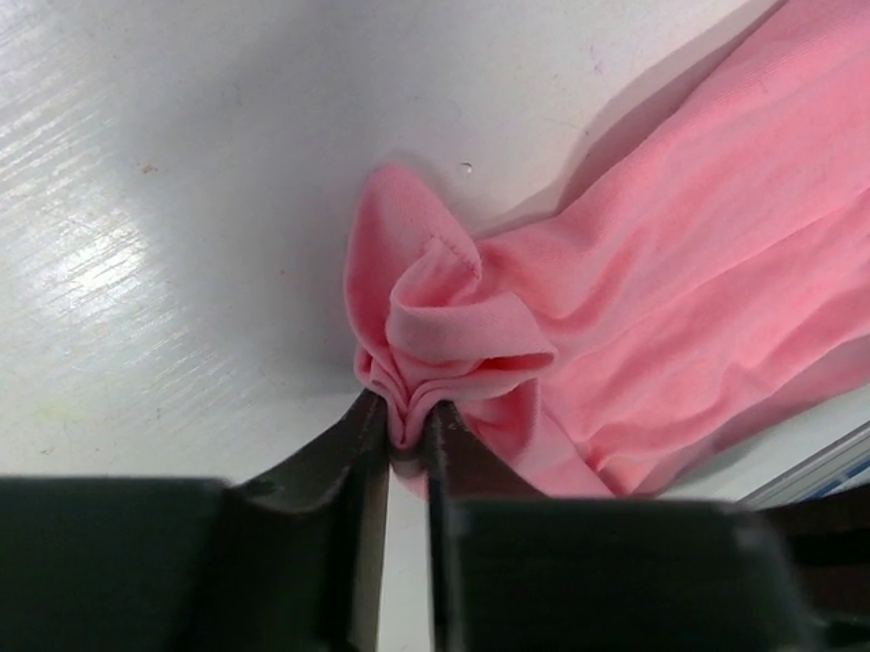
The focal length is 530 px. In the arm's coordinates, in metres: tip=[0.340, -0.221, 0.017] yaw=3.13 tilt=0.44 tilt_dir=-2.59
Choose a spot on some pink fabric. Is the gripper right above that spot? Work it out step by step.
Pink fabric: pixel (612, 340)
Where the gripper would land: (406, 381)
Gap right in the picture ~ 0.067 m
Gap up in the picture ~ 0.000 m
Picture right, in the arm's axes = (cos(yaw), sin(yaw)) = (cos(3.13), sin(3.13)) = (-1.000, 0.012)
Picture up, in the arm's axes = (-sin(yaw), cos(yaw)) = (-0.012, -1.000)
Move = gap right * picture right + gap up * picture up = 0.067 * (-1.000, 0.012) + 0.000 * (-0.012, -1.000) = (-0.067, 0.001) m
New position = tip + move = (0.340, -0.221) + (-0.067, 0.001) = (0.273, -0.220) m
Length of the move = sqrt((-0.067)**2 + 0.001**2) = 0.067 m
Lined up (within 0.02 m)? 0.067 >= 0.02, so no
